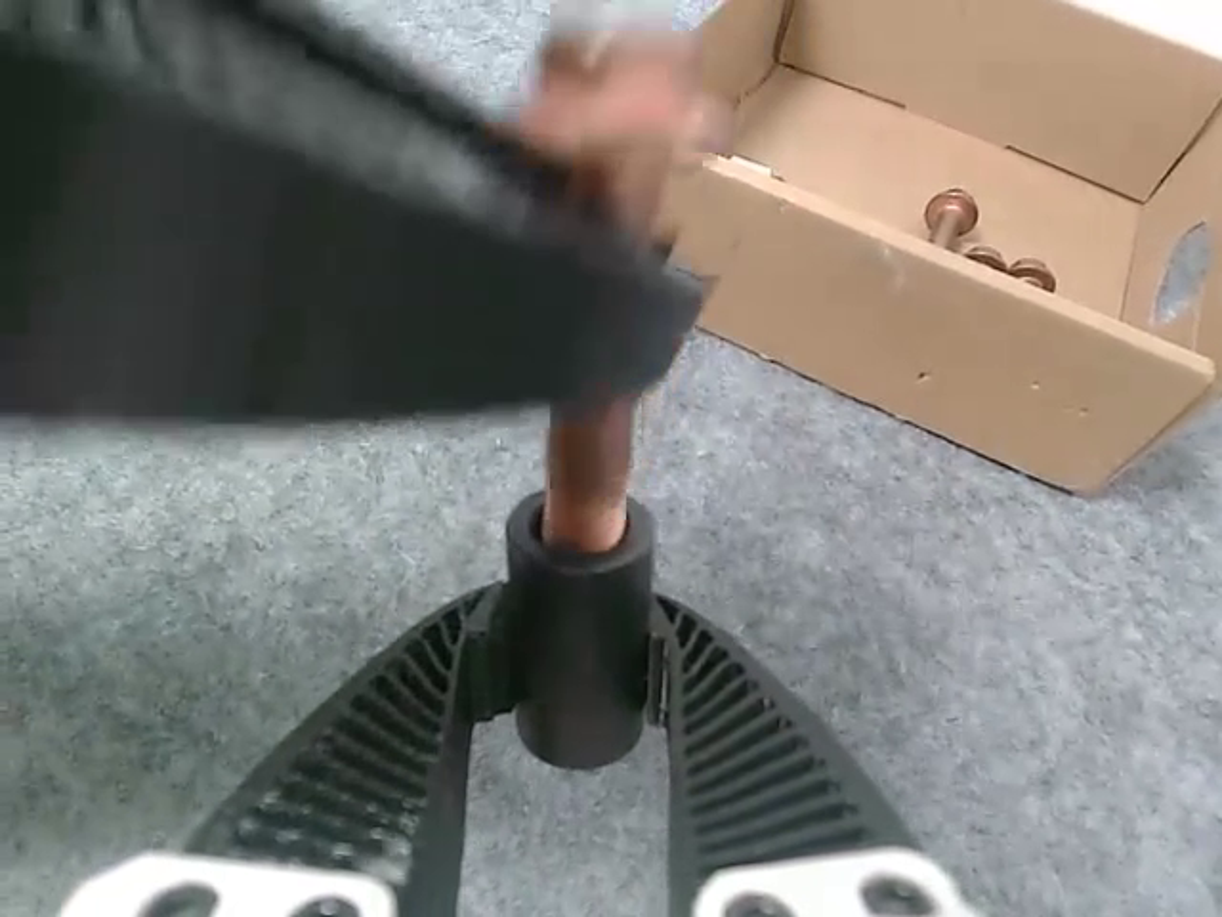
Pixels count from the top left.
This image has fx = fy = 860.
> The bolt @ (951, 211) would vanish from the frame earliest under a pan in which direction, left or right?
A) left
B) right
A) left
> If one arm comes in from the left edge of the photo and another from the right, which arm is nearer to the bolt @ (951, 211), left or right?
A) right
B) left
A) right
